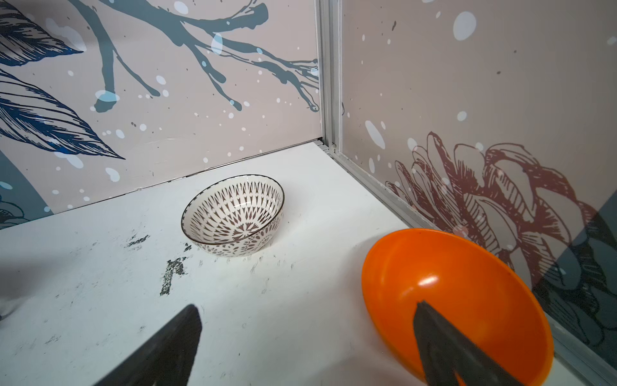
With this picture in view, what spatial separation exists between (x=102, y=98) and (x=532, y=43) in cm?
56.3

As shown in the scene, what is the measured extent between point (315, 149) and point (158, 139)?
310mm

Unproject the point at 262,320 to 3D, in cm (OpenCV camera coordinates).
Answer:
(-4.3, 11.5, 20.4)

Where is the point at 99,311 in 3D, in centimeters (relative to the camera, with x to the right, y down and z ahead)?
(-21.5, 11.8, 22.4)

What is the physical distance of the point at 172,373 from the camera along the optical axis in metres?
0.079

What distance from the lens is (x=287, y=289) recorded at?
226mm

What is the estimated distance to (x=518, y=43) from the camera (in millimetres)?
186

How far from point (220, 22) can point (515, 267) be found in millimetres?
540

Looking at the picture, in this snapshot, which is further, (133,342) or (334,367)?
(133,342)

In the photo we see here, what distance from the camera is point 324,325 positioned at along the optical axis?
0.196 meters

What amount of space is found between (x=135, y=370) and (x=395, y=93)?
37.4 centimetres

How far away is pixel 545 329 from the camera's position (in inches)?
5.10

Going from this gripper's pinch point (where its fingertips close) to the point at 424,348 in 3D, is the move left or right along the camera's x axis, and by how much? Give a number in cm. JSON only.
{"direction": "right", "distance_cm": 4.7}

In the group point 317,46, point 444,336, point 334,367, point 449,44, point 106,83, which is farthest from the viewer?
point 317,46

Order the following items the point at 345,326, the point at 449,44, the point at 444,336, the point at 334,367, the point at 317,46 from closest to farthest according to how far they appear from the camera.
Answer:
the point at 444,336 → the point at 334,367 → the point at 345,326 → the point at 449,44 → the point at 317,46

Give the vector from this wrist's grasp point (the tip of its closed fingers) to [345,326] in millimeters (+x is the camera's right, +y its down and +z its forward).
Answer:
(36, 64, 99)

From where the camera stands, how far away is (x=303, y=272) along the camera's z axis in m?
0.239

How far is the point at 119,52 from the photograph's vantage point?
34.6 centimetres

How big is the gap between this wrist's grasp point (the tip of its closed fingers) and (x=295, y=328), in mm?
122

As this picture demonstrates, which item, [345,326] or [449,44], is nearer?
[345,326]

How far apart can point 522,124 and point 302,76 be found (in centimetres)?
38.0

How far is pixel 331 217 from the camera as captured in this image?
29.9cm

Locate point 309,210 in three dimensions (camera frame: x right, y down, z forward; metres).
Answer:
(0.003, 0.027, 0.315)

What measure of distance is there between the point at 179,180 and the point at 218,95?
17.3 cm

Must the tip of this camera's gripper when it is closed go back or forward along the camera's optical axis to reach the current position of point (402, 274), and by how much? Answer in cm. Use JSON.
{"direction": "forward", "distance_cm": 9.4}

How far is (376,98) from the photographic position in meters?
0.373
